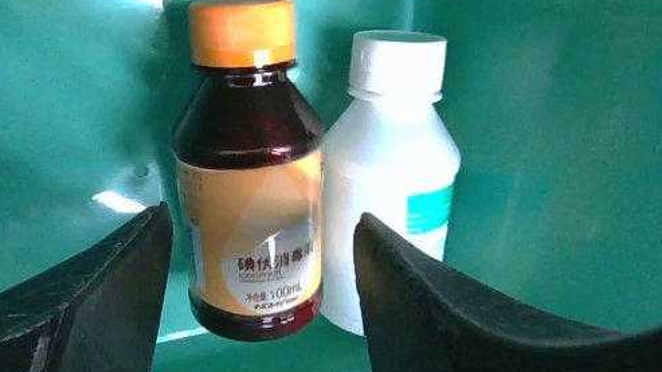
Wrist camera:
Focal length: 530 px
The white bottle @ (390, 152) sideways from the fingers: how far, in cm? right: 4.0
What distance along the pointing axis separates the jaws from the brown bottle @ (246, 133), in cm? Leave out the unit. 1.5
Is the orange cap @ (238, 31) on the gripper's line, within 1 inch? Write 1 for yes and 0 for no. 0
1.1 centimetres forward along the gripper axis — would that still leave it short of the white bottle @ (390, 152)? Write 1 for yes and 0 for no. 1
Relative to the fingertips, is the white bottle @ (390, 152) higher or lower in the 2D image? higher
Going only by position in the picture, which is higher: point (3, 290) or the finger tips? the finger tips
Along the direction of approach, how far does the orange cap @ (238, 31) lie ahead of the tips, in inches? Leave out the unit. 1.3
